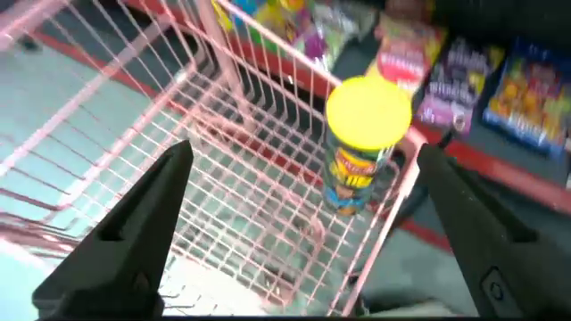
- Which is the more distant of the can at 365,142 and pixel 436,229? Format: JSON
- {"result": "pixel 436,229"}
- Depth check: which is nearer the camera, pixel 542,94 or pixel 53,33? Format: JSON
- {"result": "pixel 542,94"}
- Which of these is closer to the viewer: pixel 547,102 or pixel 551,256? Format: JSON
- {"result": "pixel 551,256"}
